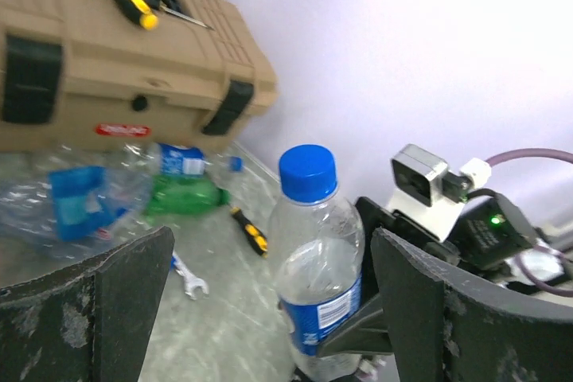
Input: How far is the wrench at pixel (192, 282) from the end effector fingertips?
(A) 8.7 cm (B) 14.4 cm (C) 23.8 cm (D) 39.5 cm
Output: (D)
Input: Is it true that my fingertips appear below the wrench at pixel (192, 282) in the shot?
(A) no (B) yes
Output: (A)
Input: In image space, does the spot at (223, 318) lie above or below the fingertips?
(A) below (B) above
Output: (A)
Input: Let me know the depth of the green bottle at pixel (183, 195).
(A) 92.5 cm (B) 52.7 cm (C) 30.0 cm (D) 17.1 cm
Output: (B)
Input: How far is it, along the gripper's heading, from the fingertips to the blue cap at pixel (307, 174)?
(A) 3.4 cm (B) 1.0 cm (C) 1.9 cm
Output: (A)
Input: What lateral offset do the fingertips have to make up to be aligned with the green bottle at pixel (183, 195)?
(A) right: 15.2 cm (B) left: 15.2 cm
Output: (B)
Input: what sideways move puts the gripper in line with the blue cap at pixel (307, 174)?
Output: Right: 1.7 cm
